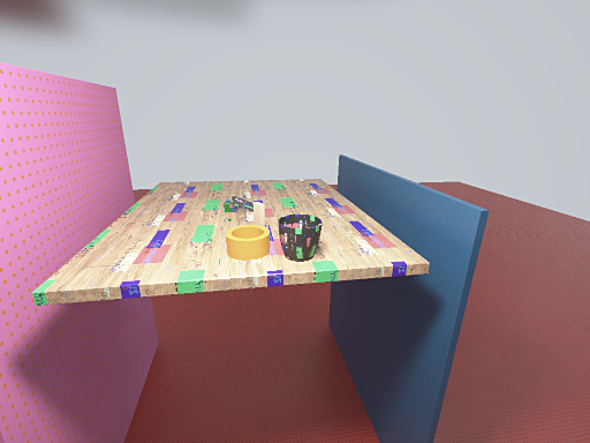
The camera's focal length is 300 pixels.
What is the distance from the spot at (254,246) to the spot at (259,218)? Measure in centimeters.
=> 14.4
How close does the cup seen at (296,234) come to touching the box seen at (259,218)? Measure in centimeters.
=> 10.3
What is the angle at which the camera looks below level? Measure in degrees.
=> 19
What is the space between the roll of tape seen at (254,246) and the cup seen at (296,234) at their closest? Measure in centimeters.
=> 2.6
